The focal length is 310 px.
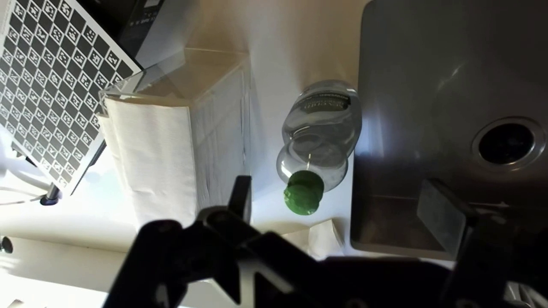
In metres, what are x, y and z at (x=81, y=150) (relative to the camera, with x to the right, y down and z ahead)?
(-0.287, -0.007, 0.464)

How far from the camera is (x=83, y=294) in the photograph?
68.7 centimetres

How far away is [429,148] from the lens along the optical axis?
620 mm

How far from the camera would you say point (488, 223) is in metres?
0.115

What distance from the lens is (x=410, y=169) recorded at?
0.653m

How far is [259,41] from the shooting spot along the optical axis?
41.8 cm

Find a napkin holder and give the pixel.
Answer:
(150, 154)

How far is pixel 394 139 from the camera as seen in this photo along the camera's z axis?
0.619m

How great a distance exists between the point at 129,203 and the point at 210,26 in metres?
0.249

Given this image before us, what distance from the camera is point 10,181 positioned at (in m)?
0.712

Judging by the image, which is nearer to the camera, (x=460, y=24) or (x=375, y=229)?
(x=460, y=24)

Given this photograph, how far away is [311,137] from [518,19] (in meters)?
0.405

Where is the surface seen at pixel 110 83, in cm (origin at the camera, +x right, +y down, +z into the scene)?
(-20.7, -9.1, 39.4)

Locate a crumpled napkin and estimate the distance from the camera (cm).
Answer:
(326, 237), 54.2 cm

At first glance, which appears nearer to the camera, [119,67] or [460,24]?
[119,67]

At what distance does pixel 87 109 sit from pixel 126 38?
112 millimetres

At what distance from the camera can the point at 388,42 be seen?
1.688ft

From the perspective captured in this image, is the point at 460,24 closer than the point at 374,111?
Yes

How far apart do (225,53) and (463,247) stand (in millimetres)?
399
